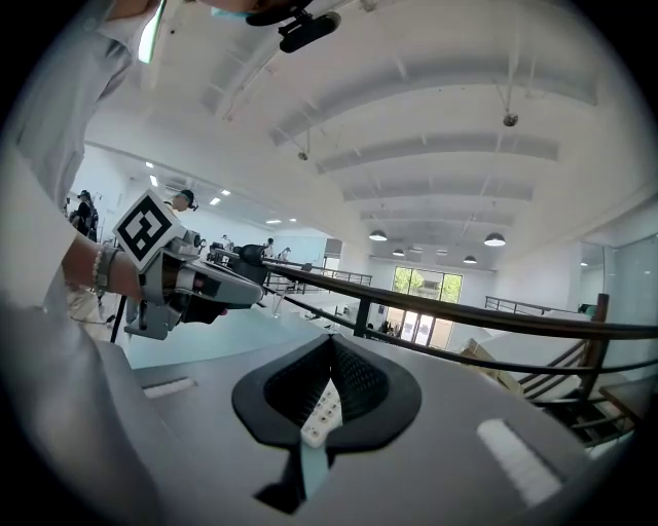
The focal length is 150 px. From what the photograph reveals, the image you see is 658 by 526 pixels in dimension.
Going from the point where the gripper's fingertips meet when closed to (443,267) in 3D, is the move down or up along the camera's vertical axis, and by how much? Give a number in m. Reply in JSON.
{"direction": "down", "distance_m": 0.333}

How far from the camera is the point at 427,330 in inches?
247.26

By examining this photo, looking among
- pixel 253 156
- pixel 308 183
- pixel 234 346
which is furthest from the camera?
pixel 308 183

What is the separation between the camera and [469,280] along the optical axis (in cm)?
515.7

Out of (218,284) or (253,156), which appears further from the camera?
(253,156)

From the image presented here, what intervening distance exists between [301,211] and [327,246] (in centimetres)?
205.6

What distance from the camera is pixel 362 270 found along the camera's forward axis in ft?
22.622

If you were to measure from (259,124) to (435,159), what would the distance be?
399.8 centimetres

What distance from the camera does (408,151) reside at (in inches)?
107.48

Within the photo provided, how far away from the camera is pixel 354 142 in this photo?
2955 millimetres

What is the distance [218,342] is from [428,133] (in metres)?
3.977

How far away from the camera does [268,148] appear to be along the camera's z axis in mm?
3100

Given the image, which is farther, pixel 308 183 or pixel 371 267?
pixel 371 267

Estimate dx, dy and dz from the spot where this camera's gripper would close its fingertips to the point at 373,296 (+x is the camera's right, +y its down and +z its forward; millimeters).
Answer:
(225, 139, 651)

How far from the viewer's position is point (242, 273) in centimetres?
118.5

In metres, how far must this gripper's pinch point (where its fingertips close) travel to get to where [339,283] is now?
0.789

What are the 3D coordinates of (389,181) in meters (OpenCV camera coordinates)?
(1.742, -2.307, 4.177)

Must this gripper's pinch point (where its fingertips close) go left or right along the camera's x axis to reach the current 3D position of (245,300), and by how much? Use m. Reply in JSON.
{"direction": "left", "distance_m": 0.092}

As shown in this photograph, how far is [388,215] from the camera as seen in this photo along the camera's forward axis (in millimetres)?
5760

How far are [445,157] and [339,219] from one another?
12.338 feet

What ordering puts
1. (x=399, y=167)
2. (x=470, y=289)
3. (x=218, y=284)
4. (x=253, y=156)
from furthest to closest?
1. (x=470, y=289)
2. (x=399, y=167)
3. (x=253, y=156)
4. (x=218, y=284)

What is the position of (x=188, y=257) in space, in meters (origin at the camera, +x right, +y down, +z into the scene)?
(-0.167, -0.001, 0.145)

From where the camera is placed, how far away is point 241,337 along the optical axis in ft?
1.740

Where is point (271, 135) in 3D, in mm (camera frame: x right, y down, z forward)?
(-1344, -2834, 2867)

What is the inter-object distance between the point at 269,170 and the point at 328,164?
1.557 meters

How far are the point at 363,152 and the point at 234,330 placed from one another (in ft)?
13.501
